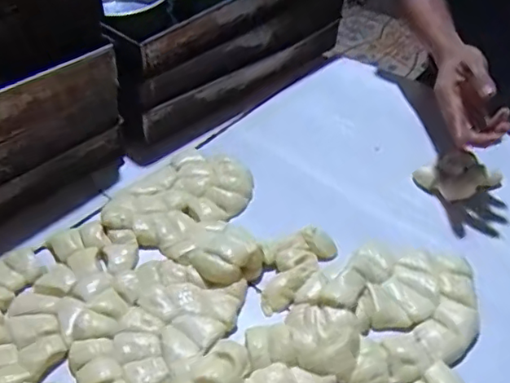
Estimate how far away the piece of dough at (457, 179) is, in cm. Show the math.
Endpoints: (412, 173), (502, 177)
Physical size ~ 11.3 cm
Size in pixels = sqrt((502 - 412)**2 + (177 - 173)**2) = 90 px
Focal length ~ 560 px
Depth = focal length * physical size / size in pixels = 560 * 11.3 / 90 = 70.3 cm
